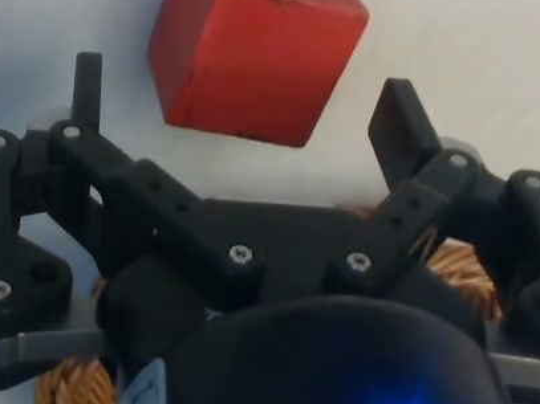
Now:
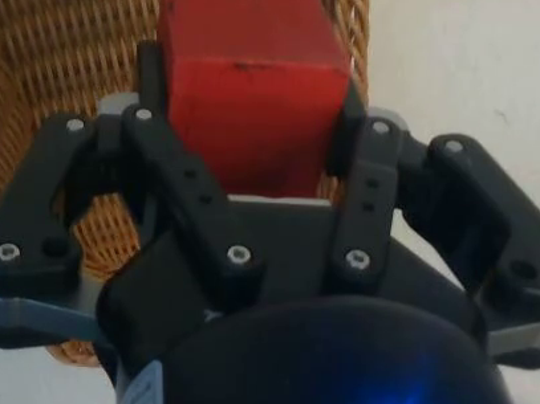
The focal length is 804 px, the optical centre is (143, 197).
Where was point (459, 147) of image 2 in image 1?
moved
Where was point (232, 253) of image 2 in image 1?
moved
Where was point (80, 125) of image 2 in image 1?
moved
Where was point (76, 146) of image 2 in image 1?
moved
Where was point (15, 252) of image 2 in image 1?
moved
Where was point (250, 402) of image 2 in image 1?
on the gripper
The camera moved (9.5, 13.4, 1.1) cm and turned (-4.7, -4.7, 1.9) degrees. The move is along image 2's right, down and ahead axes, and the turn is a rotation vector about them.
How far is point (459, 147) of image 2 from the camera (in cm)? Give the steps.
Match in image 1: it moved, so can't triangulate
Depth ≈ 18.1 cm
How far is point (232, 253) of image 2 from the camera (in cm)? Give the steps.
Match in image 1: it moved, so can't triangulate
Depth ≈ 13.7 cm
